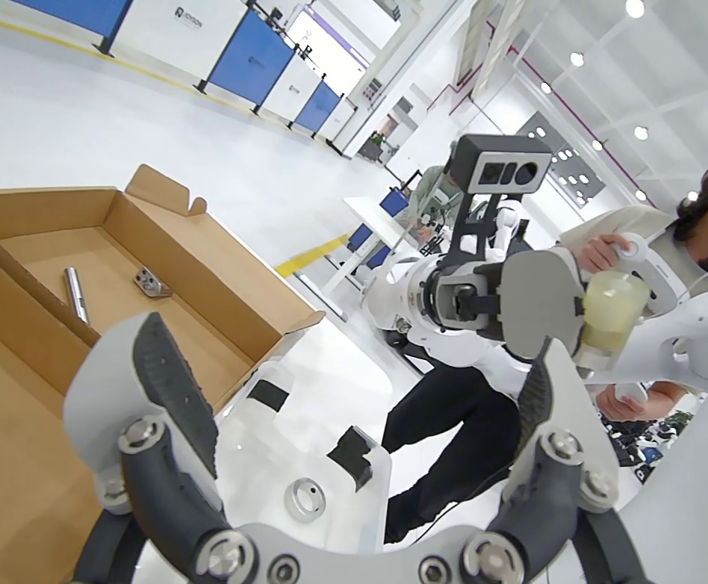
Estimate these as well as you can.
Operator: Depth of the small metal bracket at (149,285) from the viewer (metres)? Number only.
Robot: 0.48
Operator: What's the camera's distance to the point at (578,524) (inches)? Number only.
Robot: 3
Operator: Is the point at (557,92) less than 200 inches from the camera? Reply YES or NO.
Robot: NO
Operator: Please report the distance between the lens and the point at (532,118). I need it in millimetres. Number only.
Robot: 6203
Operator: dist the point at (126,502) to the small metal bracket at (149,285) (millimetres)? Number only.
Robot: 468
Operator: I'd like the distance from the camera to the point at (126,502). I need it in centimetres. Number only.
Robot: 7
